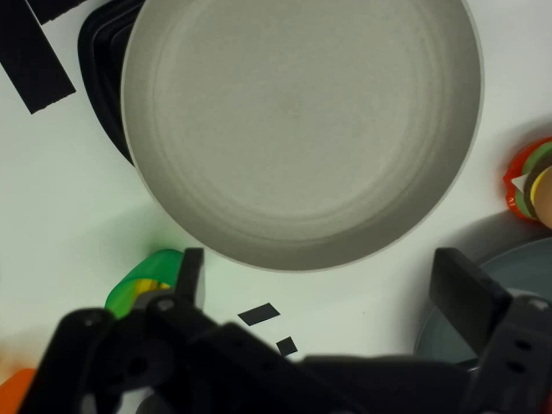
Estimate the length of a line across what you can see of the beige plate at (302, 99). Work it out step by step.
True span ≈ 25.1 cm
Opposite edges: (127, 135), (472, 135)
Span in pixels = 472 − 127 = 345 px
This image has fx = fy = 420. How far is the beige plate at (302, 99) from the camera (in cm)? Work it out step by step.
Distance from the camera = focal length × true span / span in pixels = 420 × 25.1 / 345 = 30.6 cm
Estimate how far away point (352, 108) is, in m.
0.33
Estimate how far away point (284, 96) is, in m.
0.33
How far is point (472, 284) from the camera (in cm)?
13.0
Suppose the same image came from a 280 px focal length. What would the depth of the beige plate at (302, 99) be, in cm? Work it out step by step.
Distance from the camera = focal length × true span / span in pixels = 280 × 25.1 / 345 = 20.4 cm
